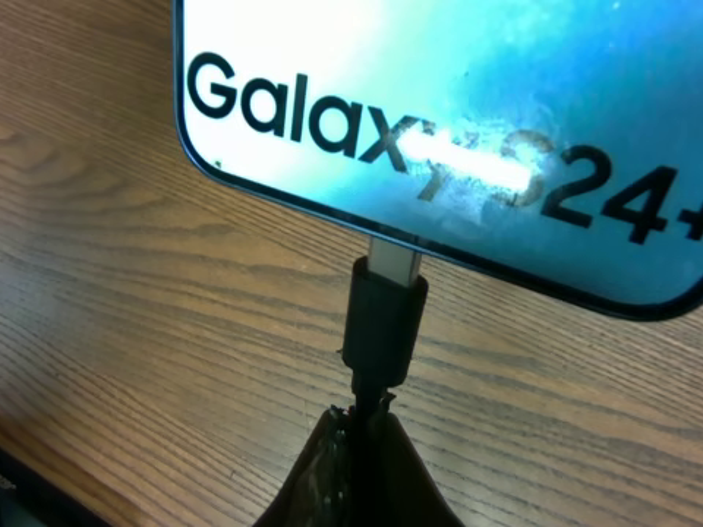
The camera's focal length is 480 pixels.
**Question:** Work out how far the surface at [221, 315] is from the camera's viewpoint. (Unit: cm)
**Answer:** approximately 28 cm

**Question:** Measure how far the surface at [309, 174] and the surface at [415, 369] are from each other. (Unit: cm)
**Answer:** approximately 19 cm

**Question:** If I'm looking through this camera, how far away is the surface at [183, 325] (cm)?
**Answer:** approximately 29 cm

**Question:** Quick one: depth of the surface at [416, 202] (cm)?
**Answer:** approximately 6 cm

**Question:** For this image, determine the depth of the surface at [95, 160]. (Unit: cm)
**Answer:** approximately 31 cm

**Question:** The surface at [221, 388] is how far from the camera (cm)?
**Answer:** approximately 28 cm

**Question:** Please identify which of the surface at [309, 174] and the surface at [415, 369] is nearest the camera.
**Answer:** the surface at [309, 174]

